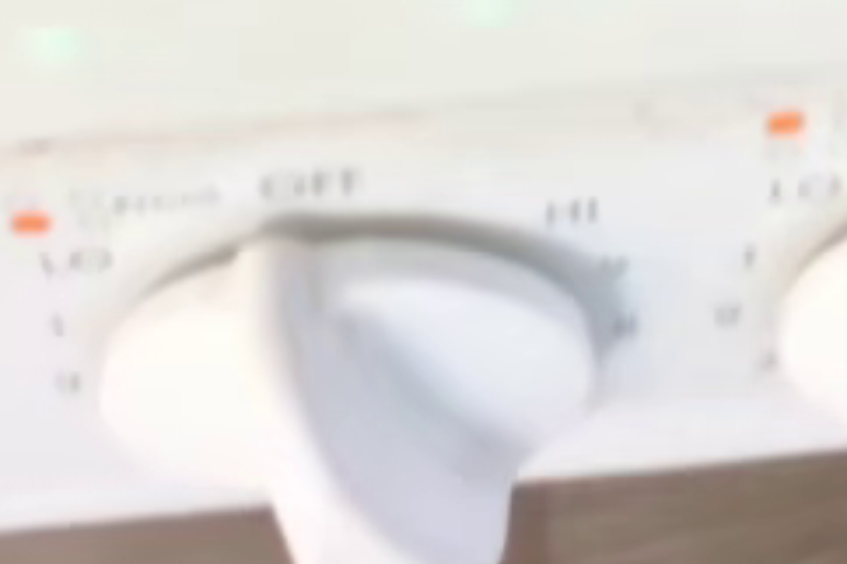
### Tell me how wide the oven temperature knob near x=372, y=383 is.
0.030 m

